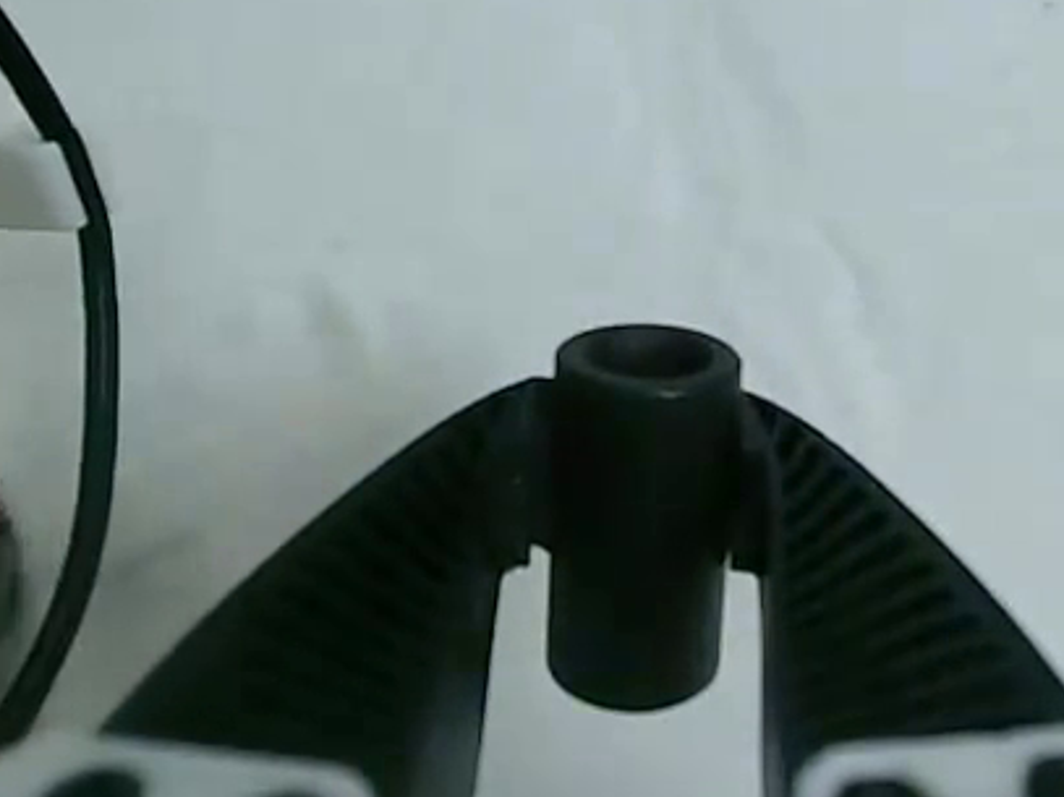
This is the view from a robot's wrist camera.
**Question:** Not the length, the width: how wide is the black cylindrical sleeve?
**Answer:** For the black cylindrical sleeve, the width is 0.7 inches.

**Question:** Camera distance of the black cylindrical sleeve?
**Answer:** The distance from the camera to the black cylindrical sleeve comes out to 4.8 inches.

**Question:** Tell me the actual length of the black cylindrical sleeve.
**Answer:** The longest side of the black cylindrical sleeve is approximately 1.6 inches.

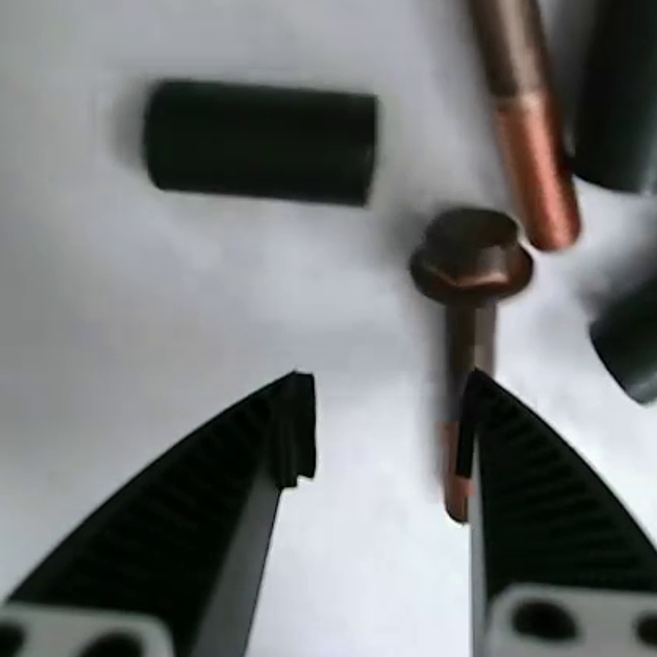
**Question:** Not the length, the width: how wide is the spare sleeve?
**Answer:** For the spare sleeve, the width is 0.7 inches.

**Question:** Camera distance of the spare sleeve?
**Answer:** The distance from the camera to the spare sleeve comes out to 4.6 inches.

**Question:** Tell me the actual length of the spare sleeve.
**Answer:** The longest side of the spare sleeve is approximately 1.5 inches.

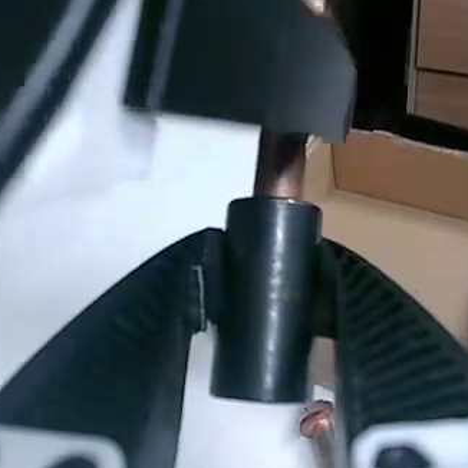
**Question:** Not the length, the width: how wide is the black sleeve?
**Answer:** For the black sleeve, the width is 0.7 inches.

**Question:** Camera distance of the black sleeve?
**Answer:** The distance from the camera to the black sleeve comes out to 4.9 inches.

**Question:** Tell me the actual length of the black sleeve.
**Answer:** The longest side of the black sleeve is approximately 1.5 inches.

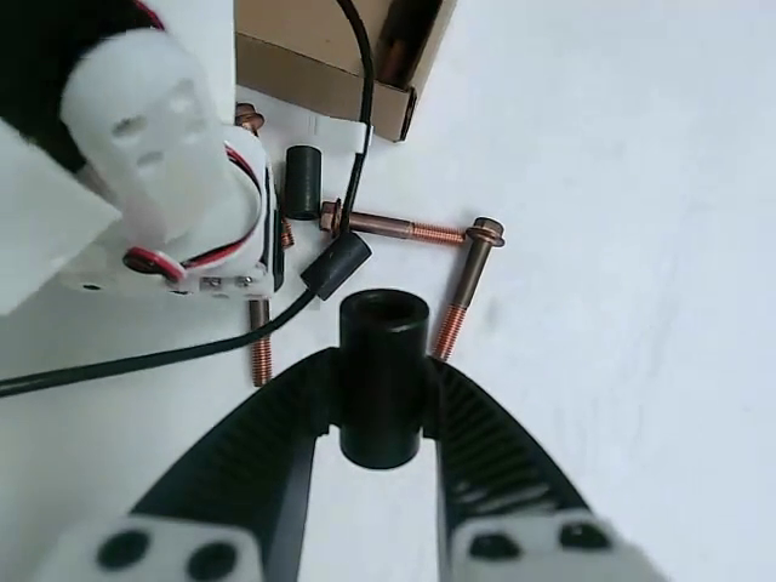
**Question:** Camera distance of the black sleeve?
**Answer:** The distance from the camera to the black sleeve comes out to 4.5 inches.

